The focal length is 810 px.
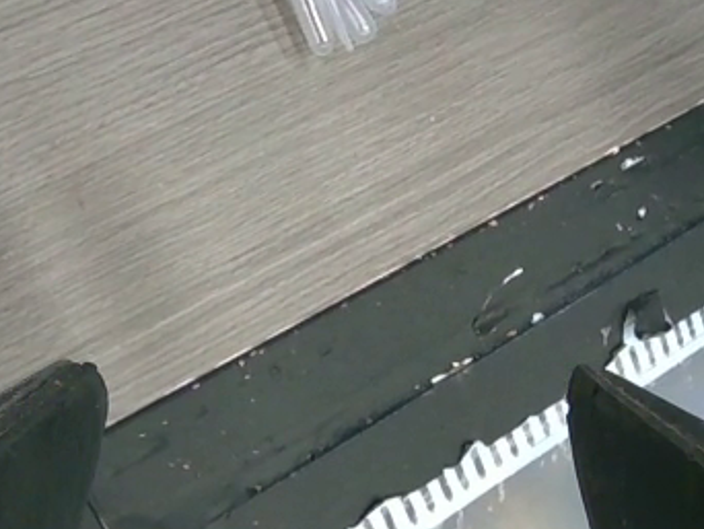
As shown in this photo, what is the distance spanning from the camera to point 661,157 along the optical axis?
1.457 ft

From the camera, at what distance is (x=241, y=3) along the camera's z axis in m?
0.350

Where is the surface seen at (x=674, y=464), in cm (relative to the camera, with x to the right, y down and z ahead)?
(4.2, 2.6, 10.4)

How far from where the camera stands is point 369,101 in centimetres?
37.7

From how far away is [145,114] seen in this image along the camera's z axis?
339 mm

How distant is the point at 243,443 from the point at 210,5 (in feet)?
0.634

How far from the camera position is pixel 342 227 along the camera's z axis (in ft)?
1.236

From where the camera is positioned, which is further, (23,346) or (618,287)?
(618,287)

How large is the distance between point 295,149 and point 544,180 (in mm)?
135

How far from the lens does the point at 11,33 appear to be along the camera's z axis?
0.317 meters

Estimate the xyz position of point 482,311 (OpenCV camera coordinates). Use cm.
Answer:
(6.6, 2.4, 40.9)

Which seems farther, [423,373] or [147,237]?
[423,373]

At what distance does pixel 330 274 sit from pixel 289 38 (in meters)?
0.108

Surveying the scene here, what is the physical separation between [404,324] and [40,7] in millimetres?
211

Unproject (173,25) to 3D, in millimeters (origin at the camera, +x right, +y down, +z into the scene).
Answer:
(-75, -100, 341)

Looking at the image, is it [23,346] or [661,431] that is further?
[23,346]

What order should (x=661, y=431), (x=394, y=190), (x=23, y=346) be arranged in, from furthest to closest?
(x=394, y=190)
(x=23, y=346)
(x=661, y=431)

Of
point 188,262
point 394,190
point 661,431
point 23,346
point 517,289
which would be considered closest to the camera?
point 661,431

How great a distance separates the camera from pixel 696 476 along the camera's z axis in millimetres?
97

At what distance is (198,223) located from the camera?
351 millimetres

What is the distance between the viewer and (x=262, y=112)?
1.174 feet

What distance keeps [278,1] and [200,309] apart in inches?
5.50
